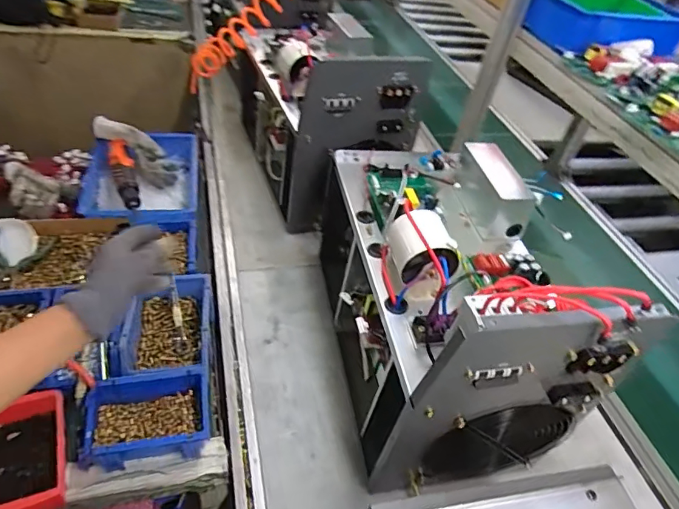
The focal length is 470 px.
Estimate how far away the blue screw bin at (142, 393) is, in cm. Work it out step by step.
Edge pixels: (84, 420), (210, 420)
Actual size across the line of sight ≈ 17.1 cm
Apparent size = 210 - 84 = 126 px
Distance from the camera = focal length · actual size / apparent size = 470 · 17.1 / 126 = 63.8 cm
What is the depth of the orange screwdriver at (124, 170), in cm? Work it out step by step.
Edge pixels: (117, 139), (131, 210)
Actual size across the line of sight ≈ 14.6 cm
Apparent size = √((131 - 117)² + (210 - 139)²) = 72 px
Distance from the camera = focal length · actual size / apparent size = 470 · 14.6 / 72 = 95.3 cm
